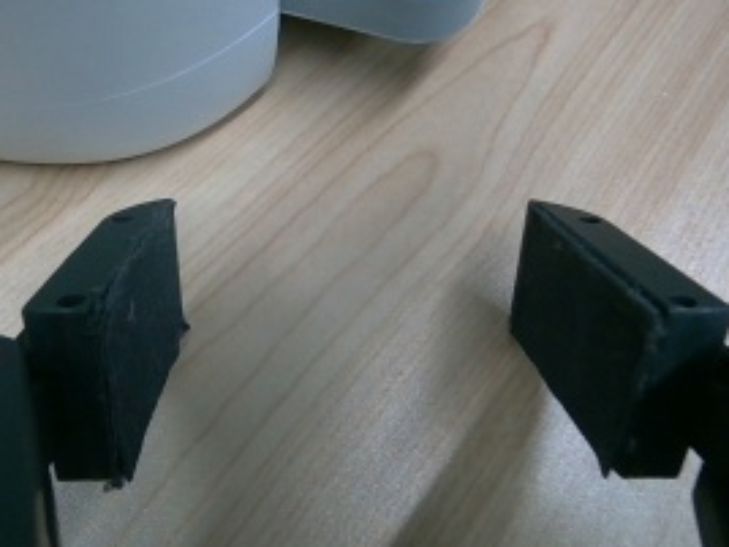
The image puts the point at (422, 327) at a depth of 11 centimeters.
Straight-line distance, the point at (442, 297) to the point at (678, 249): 5 centimeters.
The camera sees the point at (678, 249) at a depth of 12 centimeters.
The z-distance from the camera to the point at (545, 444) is 10 centimeters.
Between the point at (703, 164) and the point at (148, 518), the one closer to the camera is the point at (148, 518).
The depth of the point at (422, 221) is 12 centimeters.
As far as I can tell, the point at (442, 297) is 11 centimeters from the camera.
